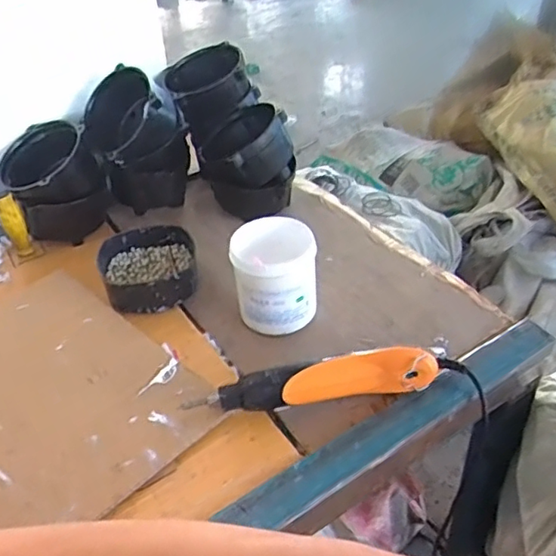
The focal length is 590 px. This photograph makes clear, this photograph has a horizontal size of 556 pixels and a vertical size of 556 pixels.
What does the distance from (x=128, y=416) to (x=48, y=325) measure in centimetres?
18.4

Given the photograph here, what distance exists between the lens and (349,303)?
28.62 inches

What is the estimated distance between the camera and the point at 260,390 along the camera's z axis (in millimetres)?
568

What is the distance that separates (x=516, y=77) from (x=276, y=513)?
6.679 feet

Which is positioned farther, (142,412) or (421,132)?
(421,132)

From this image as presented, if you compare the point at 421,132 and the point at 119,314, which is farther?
the point at 421,132

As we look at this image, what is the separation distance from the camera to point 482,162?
2101 millimetres

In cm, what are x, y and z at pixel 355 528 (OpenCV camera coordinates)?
(13.3, 43.0, 100.7)

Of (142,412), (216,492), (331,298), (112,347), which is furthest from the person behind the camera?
(331,298)

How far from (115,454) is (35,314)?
9.60 inches

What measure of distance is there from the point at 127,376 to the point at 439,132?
2182 mm

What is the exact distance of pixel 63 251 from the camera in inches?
33.20

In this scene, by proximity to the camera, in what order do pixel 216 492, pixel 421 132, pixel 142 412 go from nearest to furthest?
pixel 216 492 < pixel 142 412 < pixel 421 132

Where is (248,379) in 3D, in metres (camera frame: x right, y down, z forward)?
(-0.029, 0.100, 0.580)

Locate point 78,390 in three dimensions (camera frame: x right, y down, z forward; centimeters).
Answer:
(-21.1, 11.9, 62.0)

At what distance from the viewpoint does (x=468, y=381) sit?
608 mm

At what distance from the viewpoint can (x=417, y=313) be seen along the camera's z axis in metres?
0.71

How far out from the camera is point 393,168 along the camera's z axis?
2.18 metres

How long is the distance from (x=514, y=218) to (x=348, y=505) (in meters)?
1.37

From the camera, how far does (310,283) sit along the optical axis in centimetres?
67.7

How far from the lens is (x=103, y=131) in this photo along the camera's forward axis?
2.806 ft

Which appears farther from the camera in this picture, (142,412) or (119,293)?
(119,293)

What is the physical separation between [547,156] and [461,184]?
340mm
